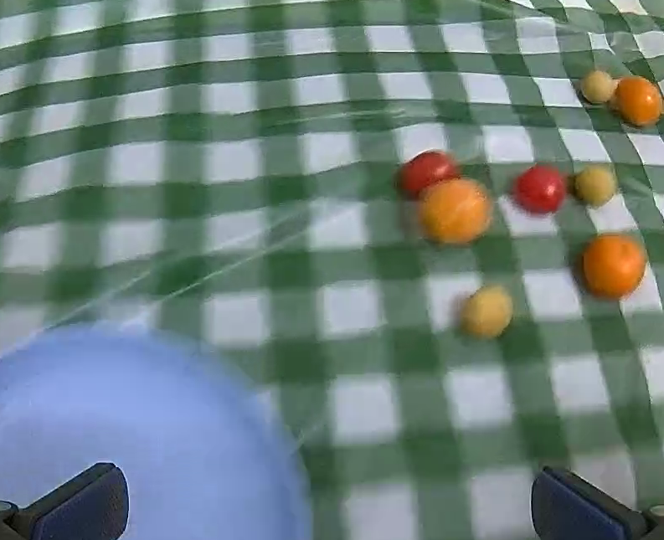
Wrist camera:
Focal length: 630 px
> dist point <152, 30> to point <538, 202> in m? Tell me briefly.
About 0.311 m apart.
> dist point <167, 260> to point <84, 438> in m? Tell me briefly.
About 0.109 m apart.
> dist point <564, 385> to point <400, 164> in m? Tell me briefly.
About 0.167 m apart.
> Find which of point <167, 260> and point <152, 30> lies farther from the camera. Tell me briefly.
Looks like point <152, 30>.
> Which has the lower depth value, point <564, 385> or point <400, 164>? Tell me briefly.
Point <564, 385>.
